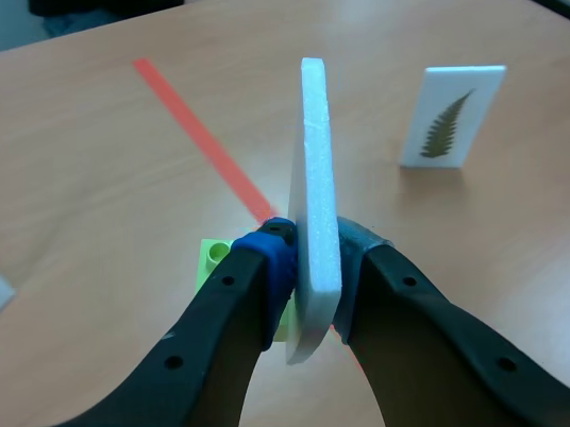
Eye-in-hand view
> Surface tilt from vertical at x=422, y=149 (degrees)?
11
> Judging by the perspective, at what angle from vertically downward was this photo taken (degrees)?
37
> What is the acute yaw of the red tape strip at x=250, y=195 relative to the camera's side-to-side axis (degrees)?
55
